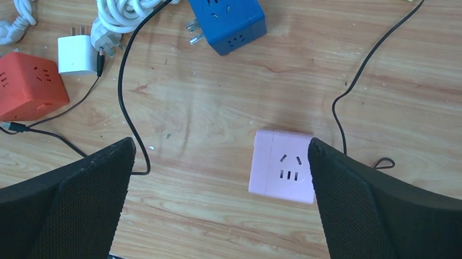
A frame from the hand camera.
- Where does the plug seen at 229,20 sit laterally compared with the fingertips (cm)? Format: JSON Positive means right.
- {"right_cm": 0.3}
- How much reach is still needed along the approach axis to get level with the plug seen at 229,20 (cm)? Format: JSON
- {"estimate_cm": 15.5}
